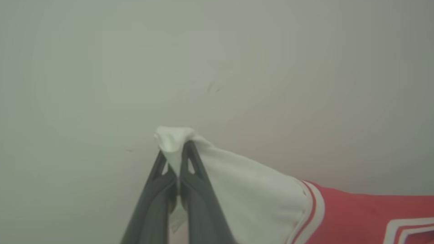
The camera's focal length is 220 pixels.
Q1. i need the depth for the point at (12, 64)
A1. Roughly 22.9 cm.

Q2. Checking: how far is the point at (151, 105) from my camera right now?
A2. It's roughly 27.1 cm from the lens.

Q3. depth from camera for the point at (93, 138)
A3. Around 27.0 cm.

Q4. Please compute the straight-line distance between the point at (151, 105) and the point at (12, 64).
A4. 17.1 cm

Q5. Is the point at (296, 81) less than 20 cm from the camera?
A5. no

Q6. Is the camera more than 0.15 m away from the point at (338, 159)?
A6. yes

